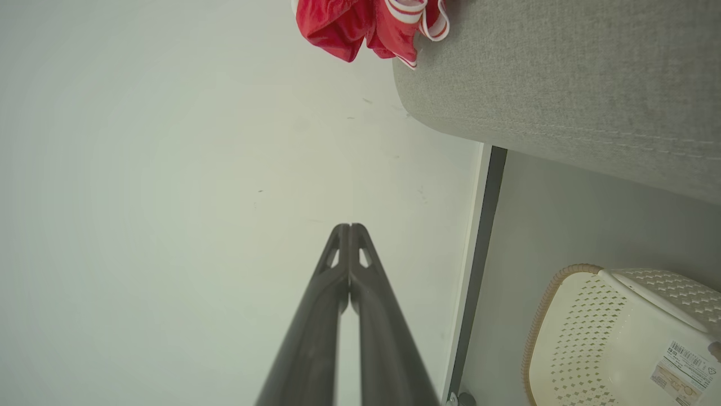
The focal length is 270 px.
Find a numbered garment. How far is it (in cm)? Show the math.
Location: (359, 18)
Endpoints: (302, 34), (446, 34)
Size in the image = 446 - 302 = 144 px
True size: about 11.5 cm
Depth = focal length * true size / size in the image = 270 * 11.5 / 144 = 21.6 cm
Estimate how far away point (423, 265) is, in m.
0.76
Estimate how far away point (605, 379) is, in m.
0.45
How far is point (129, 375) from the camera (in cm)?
79.3
